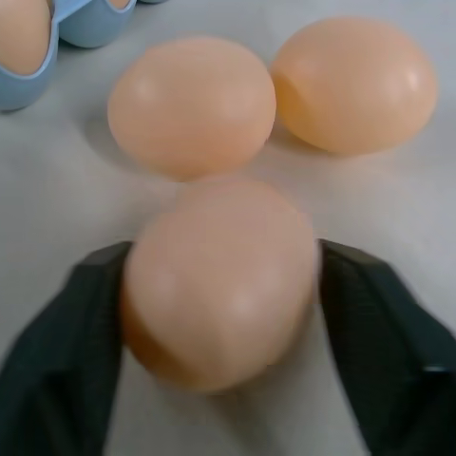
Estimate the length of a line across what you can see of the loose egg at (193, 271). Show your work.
Physical span ≈ 3.9 cm
Opposite edges: (134, 243), (300, 323)
Span in pixels = √((300 - 134)² + (323 - 243)²) = 184 px
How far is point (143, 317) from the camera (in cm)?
7.4
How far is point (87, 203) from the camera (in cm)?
12.3
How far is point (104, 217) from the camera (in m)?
0.120
